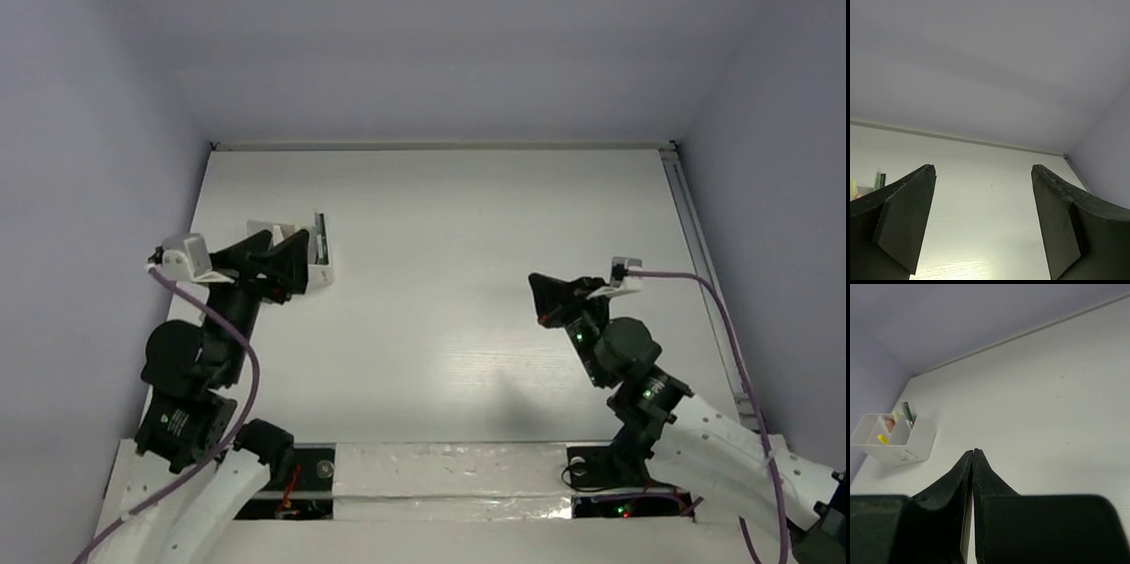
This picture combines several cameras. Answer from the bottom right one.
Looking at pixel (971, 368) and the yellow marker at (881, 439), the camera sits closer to the yellow marker at (881, 439).
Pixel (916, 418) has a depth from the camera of 54.8 cm.
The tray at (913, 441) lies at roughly 52.6 cm from the camera.
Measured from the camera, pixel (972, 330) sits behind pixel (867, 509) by 67.8 cm.
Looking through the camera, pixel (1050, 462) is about 36.7 cm away.
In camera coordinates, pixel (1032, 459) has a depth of 39.0 cm.
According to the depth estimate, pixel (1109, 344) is 44.3 cm from the camera.
